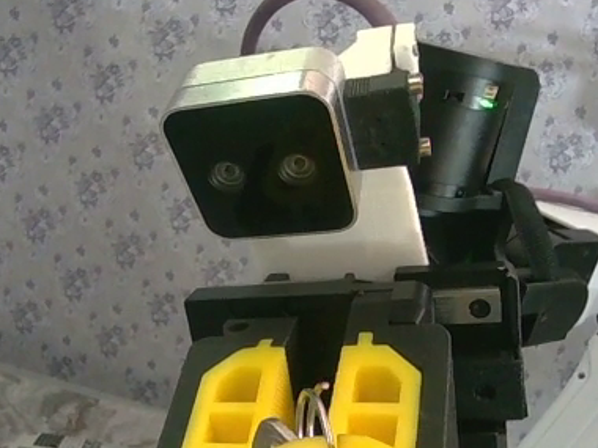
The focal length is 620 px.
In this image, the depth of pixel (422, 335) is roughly 14 centimetres.
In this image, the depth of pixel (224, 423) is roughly 14 centimetres.
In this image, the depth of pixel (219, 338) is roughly 16 centimetres.
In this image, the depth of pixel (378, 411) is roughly 13 centimetres.
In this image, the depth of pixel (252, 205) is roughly 16 centimetres.
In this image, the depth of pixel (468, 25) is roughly 66 centimetres.
